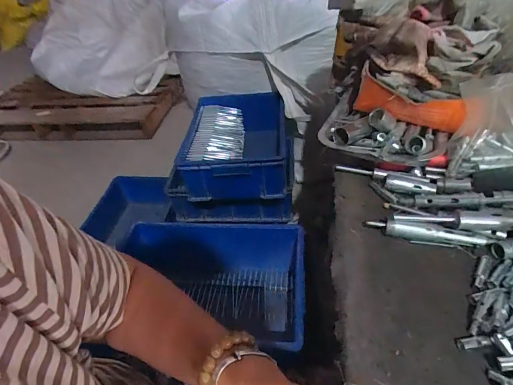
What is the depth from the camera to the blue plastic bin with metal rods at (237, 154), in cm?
100.2
